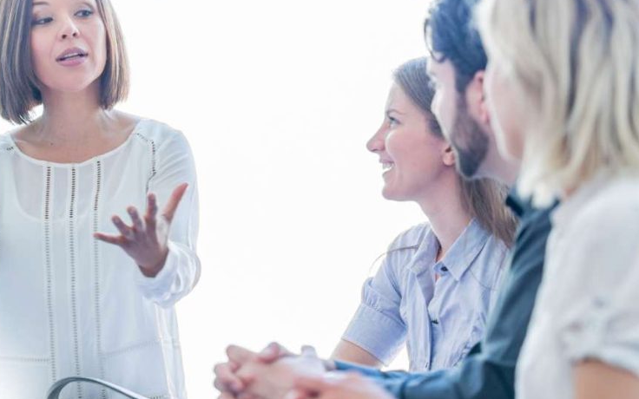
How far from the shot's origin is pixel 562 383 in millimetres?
1035

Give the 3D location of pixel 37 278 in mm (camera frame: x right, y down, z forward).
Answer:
(-579, 163, 2249)

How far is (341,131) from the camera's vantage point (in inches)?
140

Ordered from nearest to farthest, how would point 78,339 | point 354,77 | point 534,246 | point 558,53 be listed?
1. point 558,53
2. point 534,246
3. point 78,339
4. point 354,77

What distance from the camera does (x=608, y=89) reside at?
1051 mm

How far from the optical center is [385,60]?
3.50m

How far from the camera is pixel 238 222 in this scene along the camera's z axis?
364 cm

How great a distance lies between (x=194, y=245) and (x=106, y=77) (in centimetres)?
43

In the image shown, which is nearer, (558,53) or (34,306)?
(558,53)

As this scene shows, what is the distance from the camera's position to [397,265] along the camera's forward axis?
7.85 feet

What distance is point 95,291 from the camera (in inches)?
88.3

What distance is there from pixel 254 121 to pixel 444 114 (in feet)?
6.90

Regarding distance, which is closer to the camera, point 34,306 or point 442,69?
point 442,69

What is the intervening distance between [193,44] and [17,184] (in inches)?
56.9

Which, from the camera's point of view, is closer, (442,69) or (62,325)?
(442,69)

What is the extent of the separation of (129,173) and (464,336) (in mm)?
778

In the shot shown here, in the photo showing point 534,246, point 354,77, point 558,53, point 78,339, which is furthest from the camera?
point 354,77

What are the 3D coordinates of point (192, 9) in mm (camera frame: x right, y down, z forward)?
(-425, -637, 3686)

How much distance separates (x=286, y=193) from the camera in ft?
11.9

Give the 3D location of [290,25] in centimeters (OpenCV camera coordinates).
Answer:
(-10, -57, 361)

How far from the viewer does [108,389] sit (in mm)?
2079

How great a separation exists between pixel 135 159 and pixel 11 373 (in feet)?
1.68

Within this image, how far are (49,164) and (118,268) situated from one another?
29 centimetres
